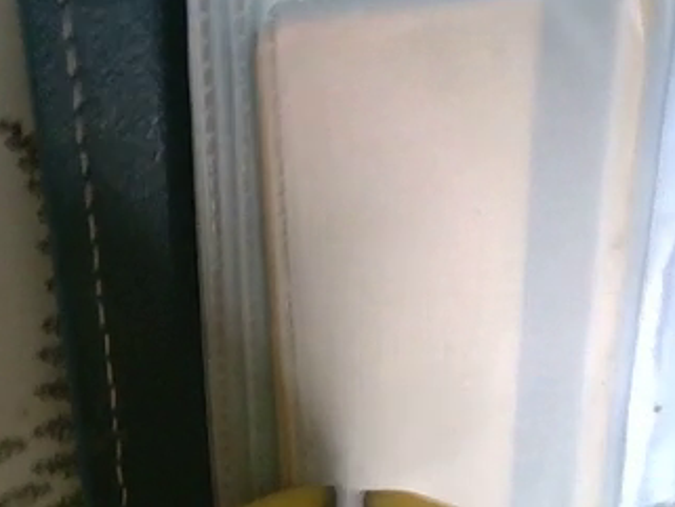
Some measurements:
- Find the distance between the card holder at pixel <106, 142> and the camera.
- about 7.1 centimeters
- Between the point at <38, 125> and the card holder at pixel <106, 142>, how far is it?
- about 0.6 centimeters
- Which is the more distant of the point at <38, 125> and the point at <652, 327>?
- the point at <652, 327>
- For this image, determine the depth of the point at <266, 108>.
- about 7.5 centimeters
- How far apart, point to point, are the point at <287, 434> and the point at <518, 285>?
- about 3.4 centimeters
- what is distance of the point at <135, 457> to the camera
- about 8.4 centimeters
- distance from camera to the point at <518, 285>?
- about 10.2 centimeters
